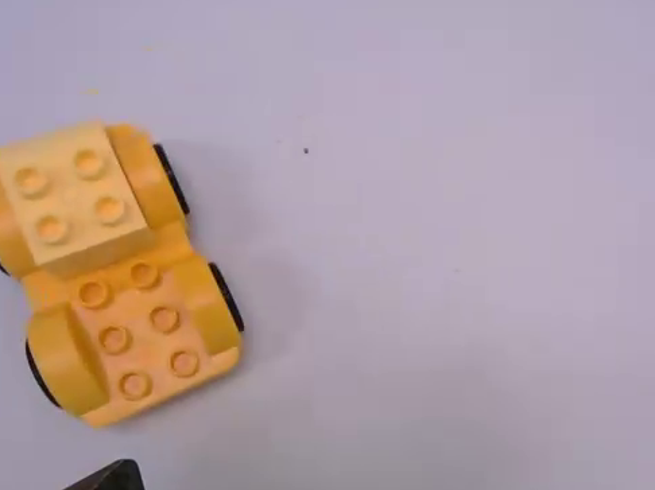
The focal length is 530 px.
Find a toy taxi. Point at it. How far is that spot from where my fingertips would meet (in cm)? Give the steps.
Where the fingertips would meet: at (405, 487), depth ≈ 9.5 cm
Toy taxi: at (104, 268), depth ≈ 16.8 cm
Forward = object depth - fingertip depth = 16.8 - 9.5 = 7.3 cm
Right of the fingertips ≈ -9.6 cm
Down from the fingertips ≈ -4.3 cm
Total distance = √(forward² + right² + down²) = √(7.3² + (-9.6)² + (-4.3)²) = 12.8 cm
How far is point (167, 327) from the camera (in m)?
0.167
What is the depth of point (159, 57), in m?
0.214
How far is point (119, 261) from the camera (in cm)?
17.0
